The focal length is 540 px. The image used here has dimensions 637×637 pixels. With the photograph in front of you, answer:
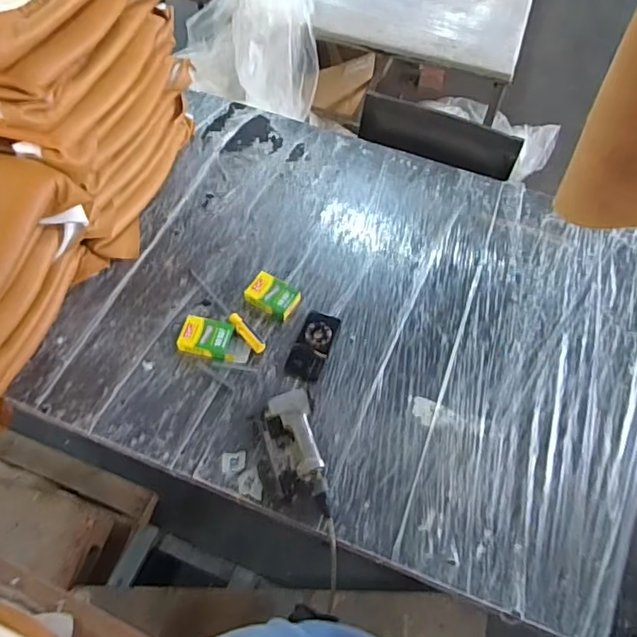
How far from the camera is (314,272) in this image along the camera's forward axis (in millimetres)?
1330

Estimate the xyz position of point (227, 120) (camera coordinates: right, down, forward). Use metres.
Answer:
(-0.274, -0.599, 1.591)

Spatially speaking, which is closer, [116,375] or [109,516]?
[116,375]

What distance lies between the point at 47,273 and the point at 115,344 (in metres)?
0.208

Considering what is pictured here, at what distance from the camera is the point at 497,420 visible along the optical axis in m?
1.157

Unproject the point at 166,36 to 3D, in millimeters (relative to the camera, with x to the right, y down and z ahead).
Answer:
(-361, -669, 1242)

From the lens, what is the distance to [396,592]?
143.3 cm

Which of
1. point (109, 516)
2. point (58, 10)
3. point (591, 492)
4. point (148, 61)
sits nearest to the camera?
point (58, 10)

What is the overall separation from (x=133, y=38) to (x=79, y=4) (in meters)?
0.167

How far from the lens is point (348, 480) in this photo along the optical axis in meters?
1.087

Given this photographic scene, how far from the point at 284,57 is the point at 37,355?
151.0 centimetres

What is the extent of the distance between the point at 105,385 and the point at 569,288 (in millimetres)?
1128

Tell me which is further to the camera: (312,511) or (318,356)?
(318,356)

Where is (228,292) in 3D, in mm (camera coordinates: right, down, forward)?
(-218, -65, 1297)

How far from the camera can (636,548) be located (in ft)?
3.345

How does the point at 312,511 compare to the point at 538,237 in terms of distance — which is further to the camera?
the point at 538,237

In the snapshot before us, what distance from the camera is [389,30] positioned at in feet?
6.804

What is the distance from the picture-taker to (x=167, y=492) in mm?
1755

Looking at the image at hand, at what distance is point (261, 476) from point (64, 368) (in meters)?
0.495

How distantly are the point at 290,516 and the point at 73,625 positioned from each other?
446mm

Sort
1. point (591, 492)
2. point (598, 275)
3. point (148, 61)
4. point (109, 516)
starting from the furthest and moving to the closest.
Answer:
1. point (109, 516)
2. point (598, 275)
3. point (148, 61)
4. point (591, 492)

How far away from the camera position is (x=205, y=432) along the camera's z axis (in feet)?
3.693

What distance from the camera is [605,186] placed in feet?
2.384
